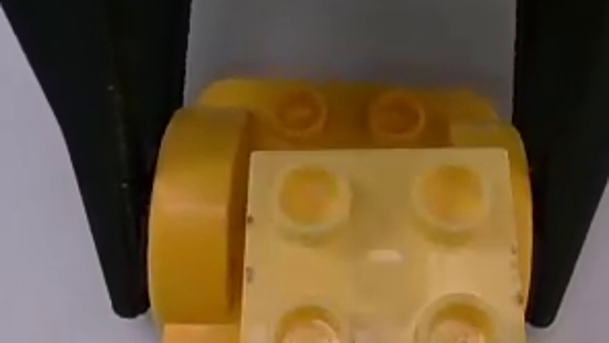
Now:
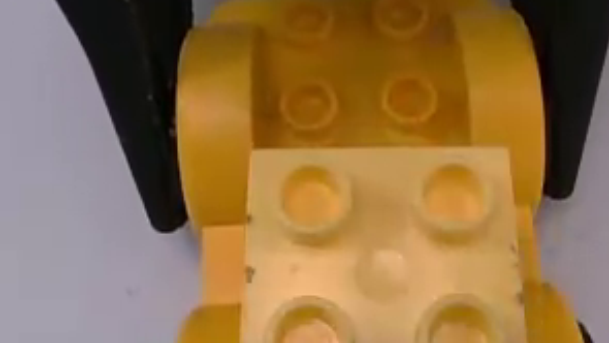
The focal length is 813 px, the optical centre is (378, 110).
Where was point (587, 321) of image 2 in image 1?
out of view
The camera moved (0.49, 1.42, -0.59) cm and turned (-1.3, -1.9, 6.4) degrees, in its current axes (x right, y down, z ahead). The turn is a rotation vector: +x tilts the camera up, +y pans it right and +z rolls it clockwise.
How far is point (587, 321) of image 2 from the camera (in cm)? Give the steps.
In image 1: out of view, so can't triangulate
Estimated depth ~ 13.7 cm
